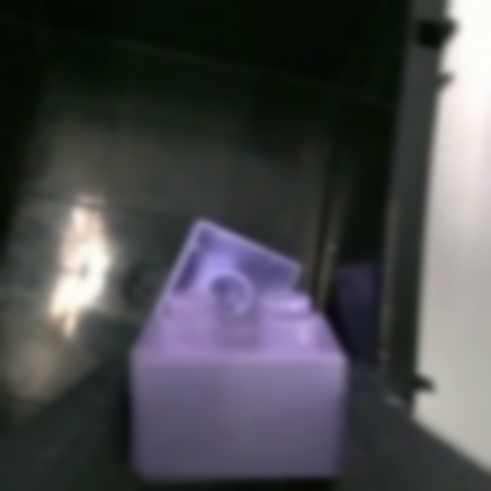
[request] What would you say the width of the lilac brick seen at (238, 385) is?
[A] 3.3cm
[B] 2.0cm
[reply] A
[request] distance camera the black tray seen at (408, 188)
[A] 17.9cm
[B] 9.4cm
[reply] A
